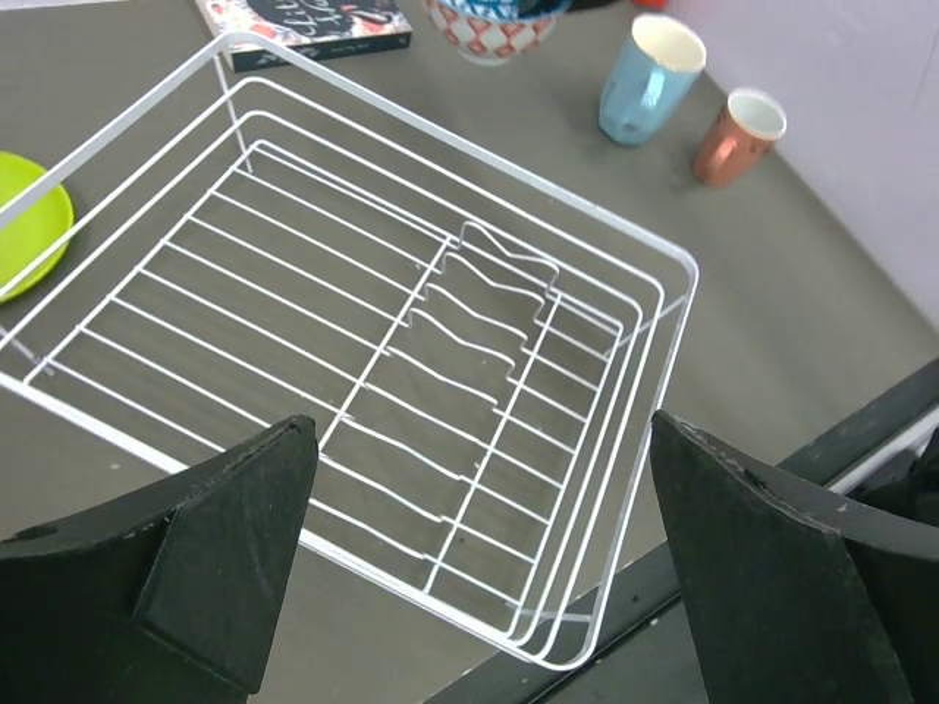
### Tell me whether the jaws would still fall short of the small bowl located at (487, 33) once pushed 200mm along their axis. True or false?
True

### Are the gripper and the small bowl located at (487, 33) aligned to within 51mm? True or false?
True

